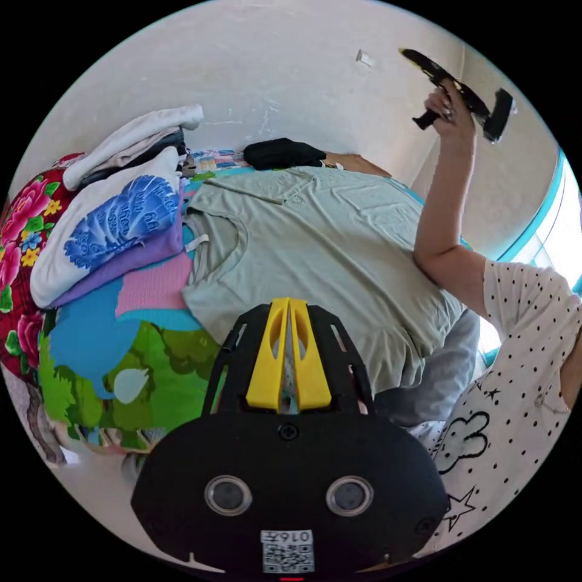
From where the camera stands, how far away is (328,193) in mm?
703

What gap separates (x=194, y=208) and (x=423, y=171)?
9.890 feet

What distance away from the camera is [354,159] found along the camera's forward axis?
4.115ft

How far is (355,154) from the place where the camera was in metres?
1.33

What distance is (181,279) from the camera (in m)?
0.37

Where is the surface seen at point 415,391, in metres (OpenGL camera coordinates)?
(0.526, -0.407, -0.549)

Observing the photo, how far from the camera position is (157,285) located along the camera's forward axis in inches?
13.85

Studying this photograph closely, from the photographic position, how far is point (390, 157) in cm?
147.6

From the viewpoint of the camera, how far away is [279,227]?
51.3 cm

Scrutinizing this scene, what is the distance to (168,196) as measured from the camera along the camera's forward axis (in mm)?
280

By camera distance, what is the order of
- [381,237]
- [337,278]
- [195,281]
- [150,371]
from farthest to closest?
[381,237] > [337,278] > [195,281] > [150,371]

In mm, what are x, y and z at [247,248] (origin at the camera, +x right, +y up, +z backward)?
(-122, 132, -447)

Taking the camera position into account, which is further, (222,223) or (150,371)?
(222,223)

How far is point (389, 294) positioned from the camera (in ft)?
1.36

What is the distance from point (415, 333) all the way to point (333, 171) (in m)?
1.04

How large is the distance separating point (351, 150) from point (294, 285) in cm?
183.9

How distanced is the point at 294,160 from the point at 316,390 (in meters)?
1.10

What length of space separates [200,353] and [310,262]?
341 millimetres

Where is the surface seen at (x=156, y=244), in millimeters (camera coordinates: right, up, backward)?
(-349, 133, -346)

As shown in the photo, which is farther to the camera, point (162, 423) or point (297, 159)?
point (297, 159)

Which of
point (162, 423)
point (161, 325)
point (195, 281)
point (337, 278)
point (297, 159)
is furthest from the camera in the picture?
point (297, 159)

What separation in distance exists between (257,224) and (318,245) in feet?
0.67
